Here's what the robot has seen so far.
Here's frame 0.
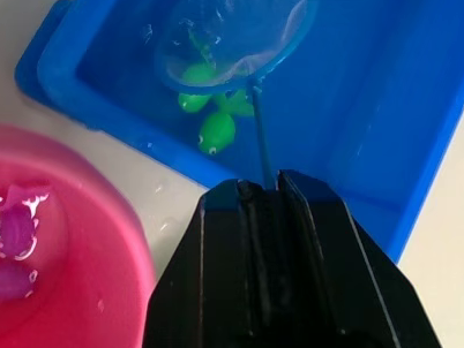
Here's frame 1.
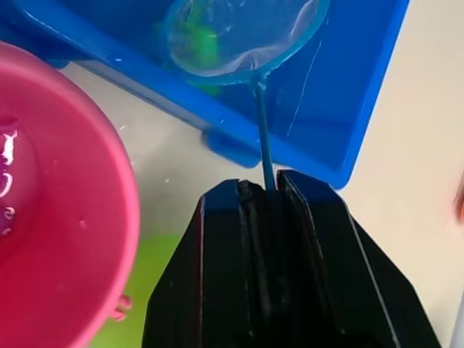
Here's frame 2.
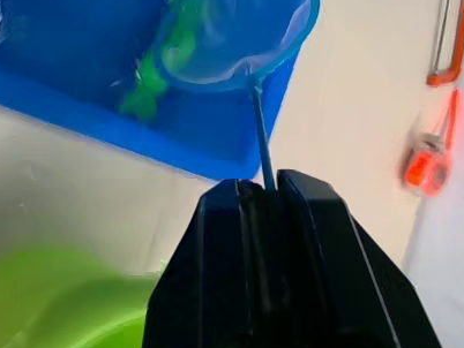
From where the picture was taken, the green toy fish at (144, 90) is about 0.217 m away.
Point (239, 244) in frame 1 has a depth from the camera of 0.065 m.
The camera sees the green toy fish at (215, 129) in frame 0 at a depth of 0.217 m.
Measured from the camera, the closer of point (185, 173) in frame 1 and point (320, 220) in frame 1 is point (320, 220) in frame 1.
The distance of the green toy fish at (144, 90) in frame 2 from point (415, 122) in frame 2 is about 0.336 m.
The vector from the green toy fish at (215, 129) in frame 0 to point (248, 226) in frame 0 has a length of 0.149 m.
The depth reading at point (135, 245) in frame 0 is 0.143 m.
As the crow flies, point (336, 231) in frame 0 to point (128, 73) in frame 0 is 0.156 m.
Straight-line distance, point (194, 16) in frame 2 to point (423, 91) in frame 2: 0.342 m.
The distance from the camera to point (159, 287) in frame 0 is 0.063 m.
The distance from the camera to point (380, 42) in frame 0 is 0.272 m.
